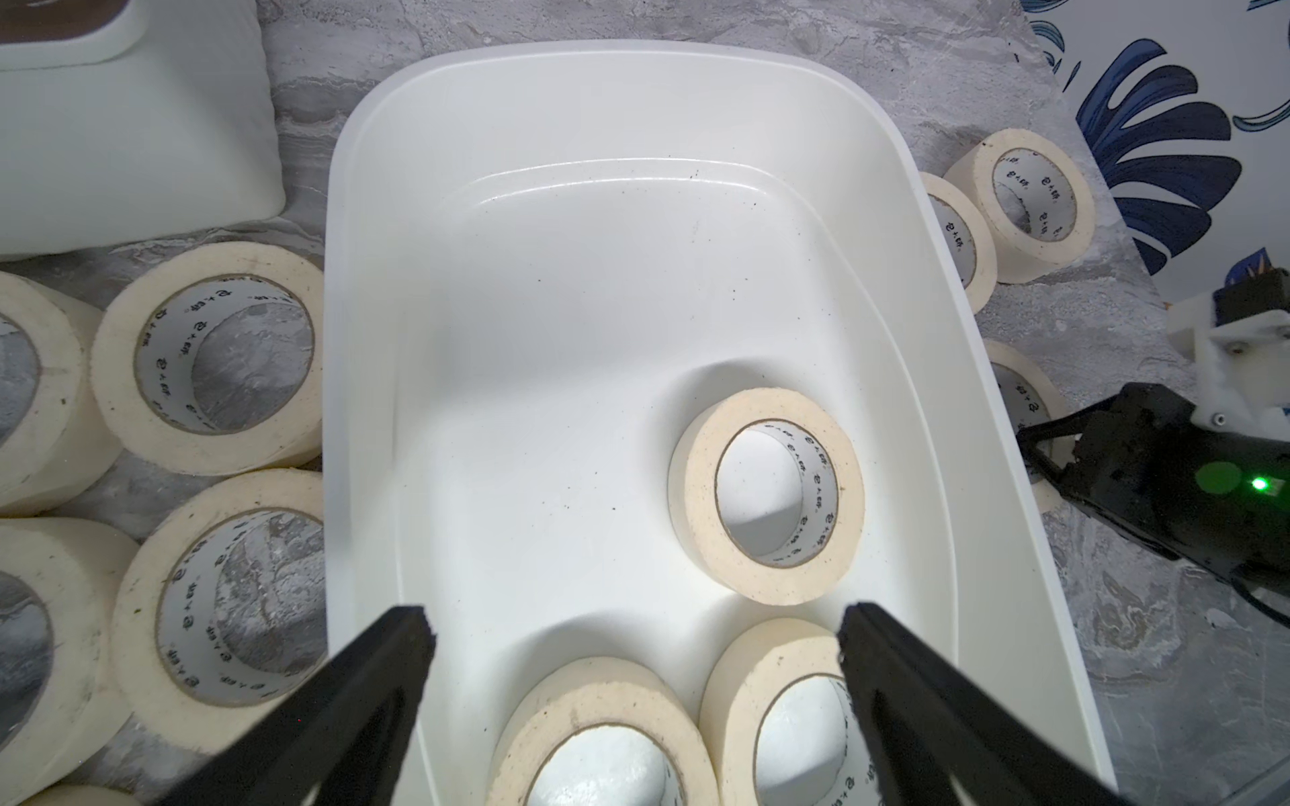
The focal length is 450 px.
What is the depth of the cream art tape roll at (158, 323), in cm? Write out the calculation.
Real size ≈ 11.4 cm
Opposite edges: (206, 245), (206, 475)
Apparent size = 475 − 245 = 230 px
Distance from the camera = focal length × real size ÷ apparent size = 450 × 11.4 ÷ 230 = 22.3 cm
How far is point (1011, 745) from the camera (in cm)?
6.0
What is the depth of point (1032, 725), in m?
0.233
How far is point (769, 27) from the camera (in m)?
0.403
